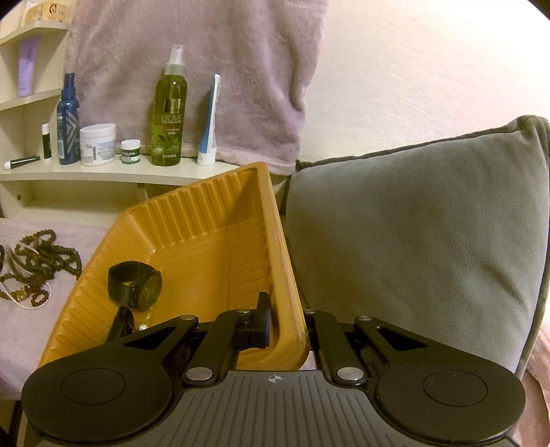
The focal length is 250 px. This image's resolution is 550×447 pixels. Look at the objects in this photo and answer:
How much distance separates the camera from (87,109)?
29.9 cm

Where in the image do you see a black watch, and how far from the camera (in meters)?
(137,285), 0.217 meters

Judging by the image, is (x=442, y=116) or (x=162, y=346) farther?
(x=442, y=116)

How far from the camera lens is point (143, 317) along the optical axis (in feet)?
0.728

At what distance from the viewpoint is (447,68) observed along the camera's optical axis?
37.1 centimetres

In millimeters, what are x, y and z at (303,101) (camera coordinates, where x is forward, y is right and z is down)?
(365, 47, -211)

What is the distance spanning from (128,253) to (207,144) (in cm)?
18.9

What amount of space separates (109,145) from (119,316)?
26.0 centimetres

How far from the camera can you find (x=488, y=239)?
5.68 inches

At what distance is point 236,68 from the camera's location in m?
0.318

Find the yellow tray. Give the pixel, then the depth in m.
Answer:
[193, 220], 0.321 m

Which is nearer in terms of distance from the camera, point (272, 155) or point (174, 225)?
point (174, 225)

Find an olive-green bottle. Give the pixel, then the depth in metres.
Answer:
(170, 116), 0.310 metres

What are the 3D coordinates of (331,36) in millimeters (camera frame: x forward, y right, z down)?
(336, 99, -343)

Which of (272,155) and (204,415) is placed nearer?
(204,415)

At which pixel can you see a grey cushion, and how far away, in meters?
(412, 241), 0.190 meters

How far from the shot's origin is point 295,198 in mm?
371

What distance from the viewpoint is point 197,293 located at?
0.702 feet

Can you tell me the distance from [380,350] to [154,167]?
0.366m

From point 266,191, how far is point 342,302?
131 millimetres

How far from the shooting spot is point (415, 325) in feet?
0.570
